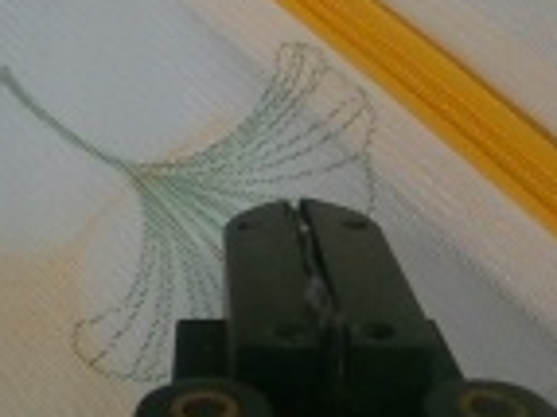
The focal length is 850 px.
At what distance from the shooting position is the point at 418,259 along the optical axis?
110mm

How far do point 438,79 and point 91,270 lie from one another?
0.06m

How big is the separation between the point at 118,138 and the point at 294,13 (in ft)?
0.11

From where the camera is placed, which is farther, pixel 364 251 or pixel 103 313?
pixel 103 313

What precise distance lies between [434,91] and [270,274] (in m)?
0.05

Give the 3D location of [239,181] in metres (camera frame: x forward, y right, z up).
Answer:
(0.119, -0.006, 0.004)

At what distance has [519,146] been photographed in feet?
0.37

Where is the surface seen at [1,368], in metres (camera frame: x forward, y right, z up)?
(0.114, -0.038, -0.022)

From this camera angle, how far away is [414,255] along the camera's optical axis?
11.0cm

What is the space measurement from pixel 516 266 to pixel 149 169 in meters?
0.05

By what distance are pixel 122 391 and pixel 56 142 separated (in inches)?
1.58

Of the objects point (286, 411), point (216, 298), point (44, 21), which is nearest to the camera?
point (286, 411)

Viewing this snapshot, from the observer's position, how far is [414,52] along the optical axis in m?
0.12

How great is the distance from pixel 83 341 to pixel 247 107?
0.04 m

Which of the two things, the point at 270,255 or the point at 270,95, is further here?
the point at 270,95

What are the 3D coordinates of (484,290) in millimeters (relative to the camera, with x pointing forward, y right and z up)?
(107, 25, -10)

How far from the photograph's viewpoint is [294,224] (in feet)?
0.31

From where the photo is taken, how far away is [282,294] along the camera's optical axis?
0.265 ft

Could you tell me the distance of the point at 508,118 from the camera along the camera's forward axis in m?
0.12

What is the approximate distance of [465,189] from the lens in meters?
0.11

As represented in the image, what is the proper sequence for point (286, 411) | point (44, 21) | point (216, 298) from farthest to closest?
1. point (44, 21)
2. point (216, 298)
3. point (286, 411)

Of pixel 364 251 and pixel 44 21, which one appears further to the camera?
pixel 44 21

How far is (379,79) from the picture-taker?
0.398 ft
